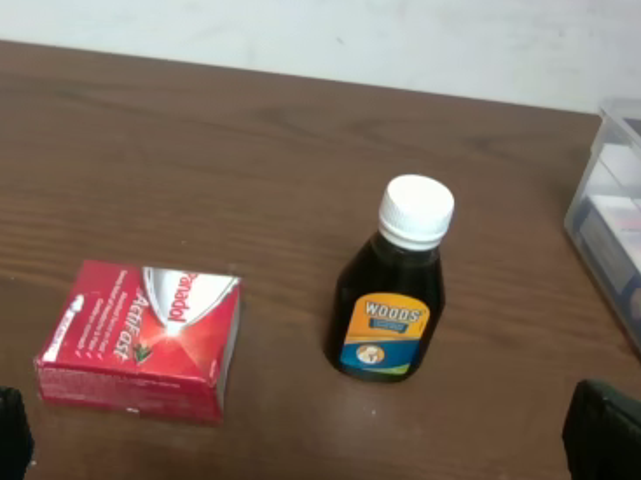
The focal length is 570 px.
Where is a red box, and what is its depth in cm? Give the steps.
Location: (144, 339)
Edges: (56, 327), (232, 351)
Size in pixels = √((232 - 56)² + (351 - 327)²) = 178 px
Real size ≈ 8.4 cm
Distance from the camera = focal length · real size / size in pixels = 570 · 8.4 / 178 = 26.9 cm
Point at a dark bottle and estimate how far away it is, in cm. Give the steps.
Location: (393, 281)
Edges: (344, 269), (444, 286)
Size in pixels = √((444 - 344)² + (286 - 269)²) = 101 px
Real size ≈ 4.7 cm
Distance from the camera = focal length · real size / size in pixels = 570 · 4.7 / 101 = 26.5 cm
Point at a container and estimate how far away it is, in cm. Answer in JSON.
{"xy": [629, 133], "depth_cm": 34.8}
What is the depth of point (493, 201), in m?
0.451
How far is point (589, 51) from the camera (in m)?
0.568
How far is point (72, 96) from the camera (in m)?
0.522
